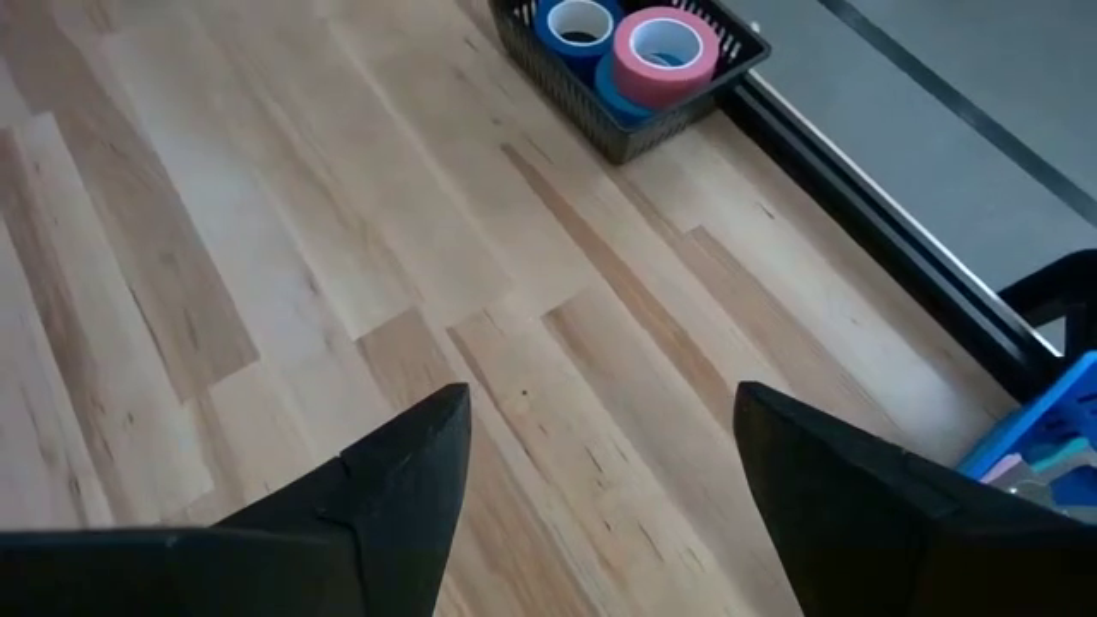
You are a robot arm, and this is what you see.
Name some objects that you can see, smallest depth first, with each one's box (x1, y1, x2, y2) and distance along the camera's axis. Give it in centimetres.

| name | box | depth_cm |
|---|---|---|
| blue plastic bin | [958, 351, 1097, 506] | 26.3 |
| black plastic basket | [490, 0, 770, 165] | 32.9 |
| blue tape roll | [595, 53, 653, 127] | 33.2 |
| pink tape roll | [612, 7, 720, 110] | 33.4 |

